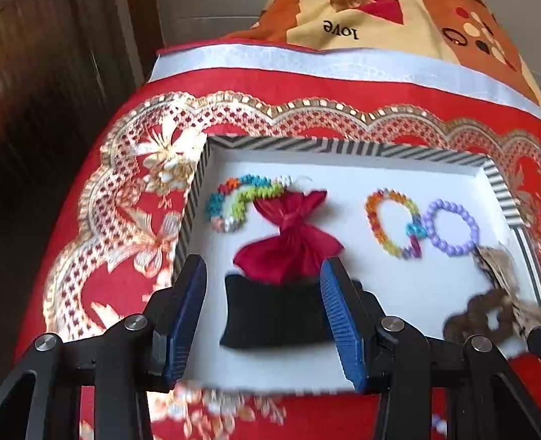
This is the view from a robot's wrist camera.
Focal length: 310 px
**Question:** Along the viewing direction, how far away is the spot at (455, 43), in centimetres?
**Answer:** 38.1 cm

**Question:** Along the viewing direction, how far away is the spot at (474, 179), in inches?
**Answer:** 12.7 in

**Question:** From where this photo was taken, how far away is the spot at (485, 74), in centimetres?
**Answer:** 34.3 cm

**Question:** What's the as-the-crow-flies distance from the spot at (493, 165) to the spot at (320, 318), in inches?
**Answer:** 10.6 in

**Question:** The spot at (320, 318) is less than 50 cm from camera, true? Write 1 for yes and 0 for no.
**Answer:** 1

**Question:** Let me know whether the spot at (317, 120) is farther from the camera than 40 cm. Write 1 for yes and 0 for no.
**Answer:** 0

